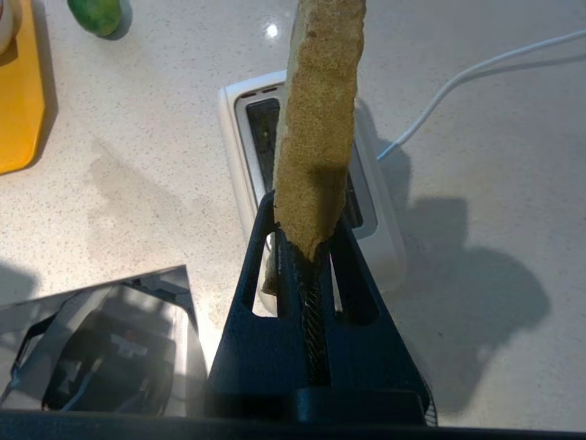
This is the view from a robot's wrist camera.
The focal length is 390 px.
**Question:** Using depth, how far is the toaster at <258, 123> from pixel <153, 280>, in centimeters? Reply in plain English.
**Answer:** The actual distance between the toaster at <258, 123> and pixel <153, 280> is close to 25 cm.

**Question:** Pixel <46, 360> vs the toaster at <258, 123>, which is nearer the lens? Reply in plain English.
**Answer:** From the camera's viewpoint, the closer of pixel <46, 360> and the toaster at <258, 123> is the toaster at <258, 123>.

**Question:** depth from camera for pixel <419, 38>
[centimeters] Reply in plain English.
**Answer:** From where the picture was taken, pixel <419, 38> is about 54 cm away.

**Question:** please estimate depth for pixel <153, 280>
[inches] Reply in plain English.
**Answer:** Measured from the camera, pixel <153, 280> is 19 in away.

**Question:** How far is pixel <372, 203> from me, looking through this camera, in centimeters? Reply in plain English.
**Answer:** In camera coordinates, pixel <372, 203> has a depth of 34 cm.

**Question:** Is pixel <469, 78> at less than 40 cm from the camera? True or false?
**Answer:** False

